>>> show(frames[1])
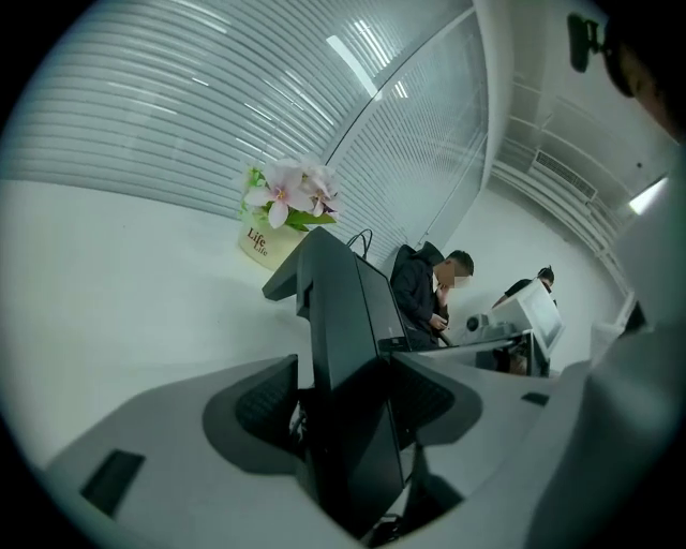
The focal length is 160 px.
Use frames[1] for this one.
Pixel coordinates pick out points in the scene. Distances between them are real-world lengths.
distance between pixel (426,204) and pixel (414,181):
28 cm.
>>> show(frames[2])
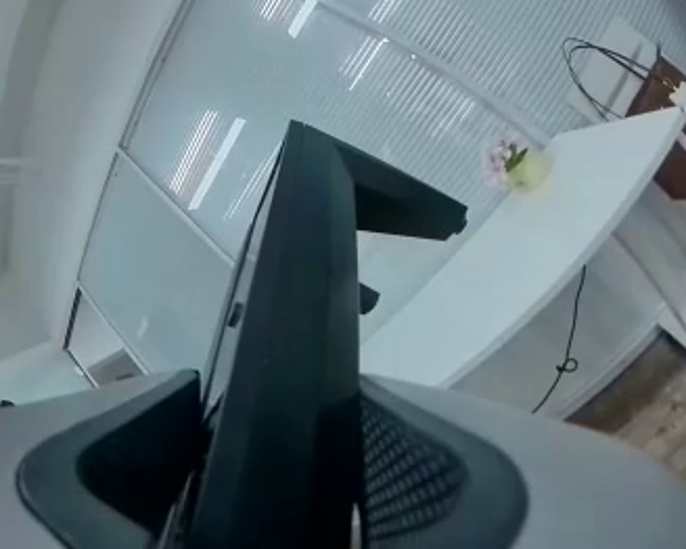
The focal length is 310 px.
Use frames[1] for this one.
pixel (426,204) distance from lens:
94 cm.
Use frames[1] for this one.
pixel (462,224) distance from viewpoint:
187 cm.
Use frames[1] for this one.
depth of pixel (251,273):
22 cm.
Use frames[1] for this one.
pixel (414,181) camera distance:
72 cm.
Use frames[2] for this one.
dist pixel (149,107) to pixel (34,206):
143 cm.
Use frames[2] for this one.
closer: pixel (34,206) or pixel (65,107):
Pixel (65,107).
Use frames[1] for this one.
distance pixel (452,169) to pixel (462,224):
132 cm.
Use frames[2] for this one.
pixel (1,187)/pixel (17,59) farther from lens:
Pixel (1,187).
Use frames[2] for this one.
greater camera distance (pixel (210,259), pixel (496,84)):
Pixel (210,259).
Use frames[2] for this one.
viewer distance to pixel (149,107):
117 cm.
